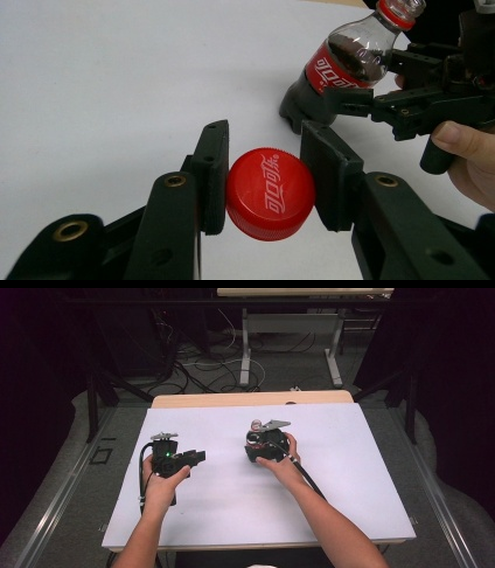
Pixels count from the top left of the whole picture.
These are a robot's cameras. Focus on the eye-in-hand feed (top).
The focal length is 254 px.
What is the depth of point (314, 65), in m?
0.24
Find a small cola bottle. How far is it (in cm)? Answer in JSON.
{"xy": [338, 64], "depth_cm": 22.3}
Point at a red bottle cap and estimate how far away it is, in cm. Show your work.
Pixel: (268, 195)
Opposite edges: (226, 194), (314, 194)
Size in pixels = 314 - 226 = 88 px
Real size ≈ 3.1 cm
Depth = focal length × real size / size in pixels = 254 × 3.1 / 88 = 8.9 cm
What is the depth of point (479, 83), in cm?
18.1
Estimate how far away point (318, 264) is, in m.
0.23
